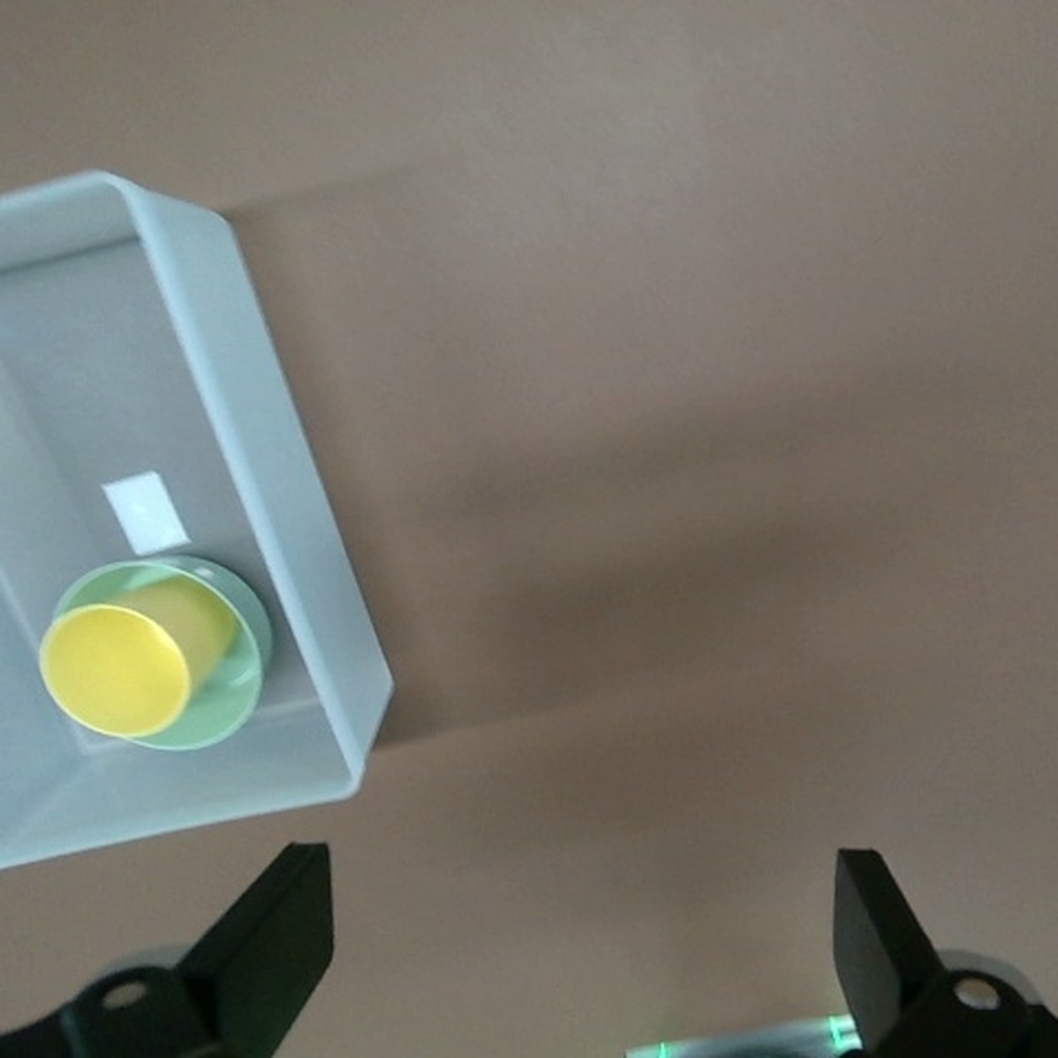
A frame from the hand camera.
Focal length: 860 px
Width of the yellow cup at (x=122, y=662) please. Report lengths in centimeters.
7.1 cm
